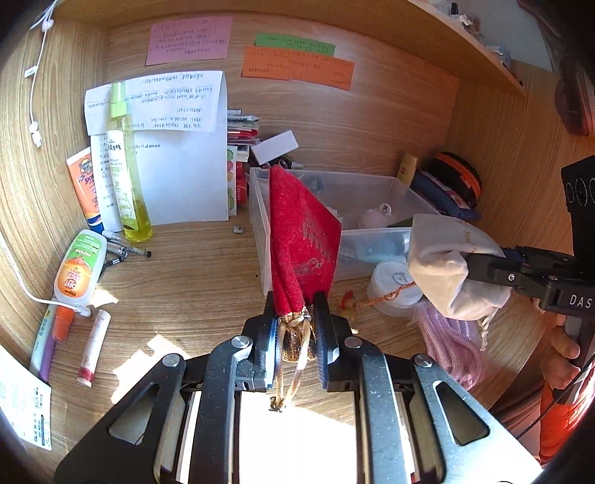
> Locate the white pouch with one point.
(446, 268)
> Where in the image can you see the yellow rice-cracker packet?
I'd need a view that shows the yellow rice-cracker packet, and this one doesn't.
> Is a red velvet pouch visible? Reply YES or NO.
YES
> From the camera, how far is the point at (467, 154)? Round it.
Close to 42 cm.
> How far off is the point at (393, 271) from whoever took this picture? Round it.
It's 24 cm away.
